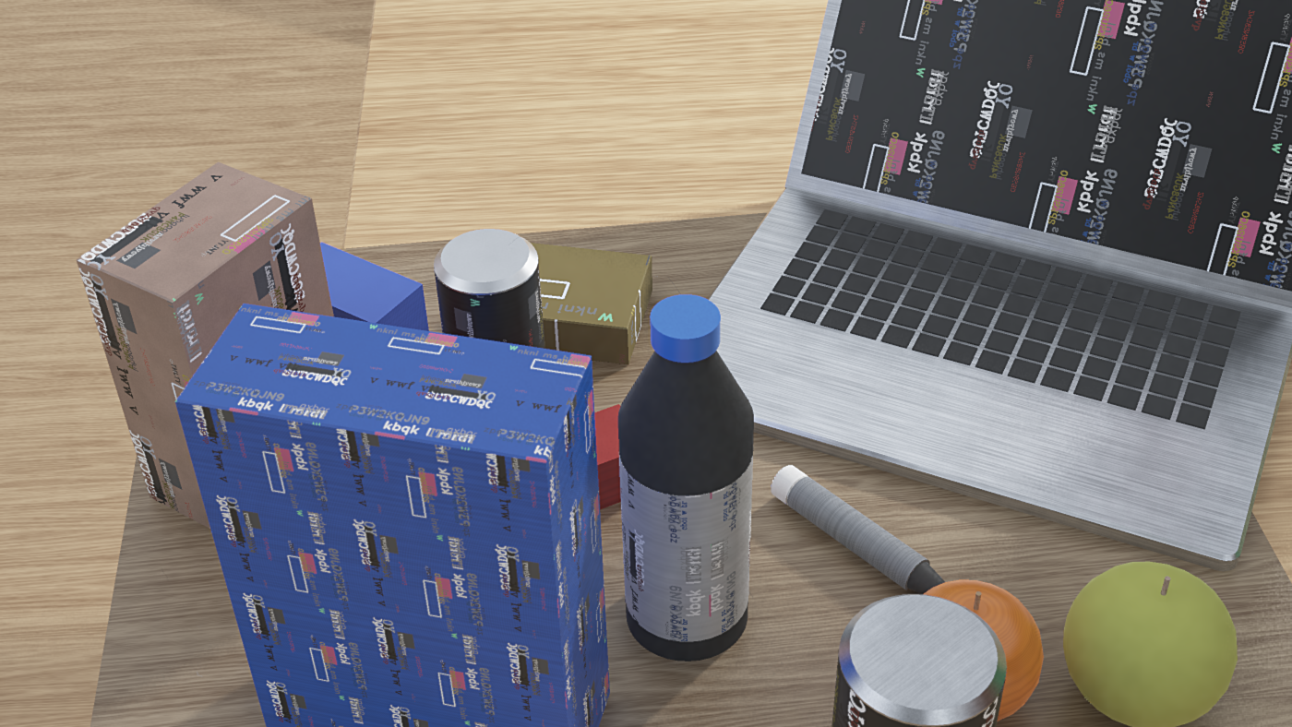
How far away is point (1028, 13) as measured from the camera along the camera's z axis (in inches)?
40.03

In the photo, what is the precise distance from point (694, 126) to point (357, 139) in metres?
0.239

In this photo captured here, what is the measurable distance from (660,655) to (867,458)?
172mm

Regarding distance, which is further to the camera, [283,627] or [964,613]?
[283,627]

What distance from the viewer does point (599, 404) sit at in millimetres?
943

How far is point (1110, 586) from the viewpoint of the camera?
0.746m

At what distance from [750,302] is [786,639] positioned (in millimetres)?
252

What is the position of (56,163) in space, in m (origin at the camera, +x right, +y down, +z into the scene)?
(-0.816, -0.277, 2.269)

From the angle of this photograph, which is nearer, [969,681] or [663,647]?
[969,681]

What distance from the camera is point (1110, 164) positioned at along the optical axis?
3.305 ft

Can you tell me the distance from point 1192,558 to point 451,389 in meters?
0.420

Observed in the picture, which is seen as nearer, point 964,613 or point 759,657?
point 964,613

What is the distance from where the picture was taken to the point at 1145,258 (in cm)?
100.6

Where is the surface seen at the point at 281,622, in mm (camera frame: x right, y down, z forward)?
(-158, 112, 708)

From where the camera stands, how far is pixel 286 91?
7.877 feet

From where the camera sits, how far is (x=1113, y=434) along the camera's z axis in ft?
2.948

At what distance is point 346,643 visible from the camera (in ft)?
2.317

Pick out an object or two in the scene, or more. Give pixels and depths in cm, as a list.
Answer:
- laptop [1035, 259]: 101.9 cm
